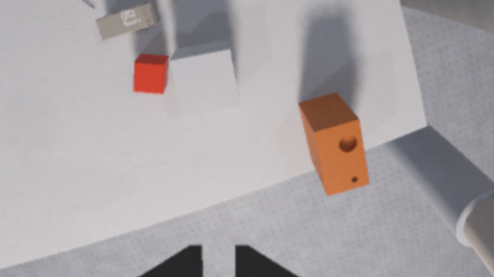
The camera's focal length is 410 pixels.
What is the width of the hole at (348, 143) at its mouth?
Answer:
roughly 17 mm
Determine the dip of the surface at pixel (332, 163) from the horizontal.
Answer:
roughly 0 degrees
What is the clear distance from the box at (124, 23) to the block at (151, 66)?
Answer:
roughly 26 mm
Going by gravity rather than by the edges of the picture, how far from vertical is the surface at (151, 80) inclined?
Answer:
roughly 90 degrees
